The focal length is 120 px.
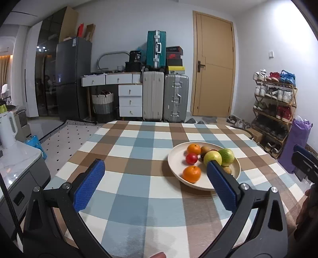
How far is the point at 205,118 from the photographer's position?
7.351 feet

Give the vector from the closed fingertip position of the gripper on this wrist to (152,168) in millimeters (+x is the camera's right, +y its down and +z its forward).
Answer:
(-6, 76, 162)

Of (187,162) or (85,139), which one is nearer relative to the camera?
(187,162)

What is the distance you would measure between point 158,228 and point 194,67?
236.5 centimetres

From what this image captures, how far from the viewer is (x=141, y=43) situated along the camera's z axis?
72.09 inches

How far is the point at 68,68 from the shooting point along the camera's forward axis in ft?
4.769

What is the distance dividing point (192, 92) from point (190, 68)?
0.444 metres

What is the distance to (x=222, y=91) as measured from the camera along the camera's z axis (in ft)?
7.184

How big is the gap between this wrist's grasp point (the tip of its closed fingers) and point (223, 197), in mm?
83

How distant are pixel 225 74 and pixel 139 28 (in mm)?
1905

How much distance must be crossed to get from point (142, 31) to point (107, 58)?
32.18 inches

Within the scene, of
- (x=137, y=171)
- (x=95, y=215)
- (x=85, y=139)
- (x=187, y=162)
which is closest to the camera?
(x=95, y=215)

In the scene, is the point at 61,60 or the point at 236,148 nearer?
the point at 236,148

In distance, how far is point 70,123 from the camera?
1.699m

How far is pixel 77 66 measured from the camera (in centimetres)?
147.2

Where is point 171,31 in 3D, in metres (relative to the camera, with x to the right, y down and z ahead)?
(0.300, -1.716, 1.754)

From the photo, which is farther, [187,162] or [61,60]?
[61,60]

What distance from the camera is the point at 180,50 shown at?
64.69 inches

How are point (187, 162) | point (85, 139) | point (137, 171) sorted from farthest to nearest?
point (85, 139), point (187, 162), point (137, 171)

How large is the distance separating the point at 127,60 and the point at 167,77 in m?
0.864

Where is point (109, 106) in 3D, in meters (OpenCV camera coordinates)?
(-0.706, -0.279, 1.782)

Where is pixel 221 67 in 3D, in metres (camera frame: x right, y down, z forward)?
(1.328, -1.148, 2.010)

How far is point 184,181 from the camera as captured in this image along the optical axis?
8.63 inches

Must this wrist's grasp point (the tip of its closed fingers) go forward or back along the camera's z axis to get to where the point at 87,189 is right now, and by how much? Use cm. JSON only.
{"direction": "back", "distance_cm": 6.0}

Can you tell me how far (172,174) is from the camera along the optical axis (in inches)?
10.78

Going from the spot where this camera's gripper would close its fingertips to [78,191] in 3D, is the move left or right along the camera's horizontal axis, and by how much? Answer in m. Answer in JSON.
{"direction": "left", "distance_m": 0.049}

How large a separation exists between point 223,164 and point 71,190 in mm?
328
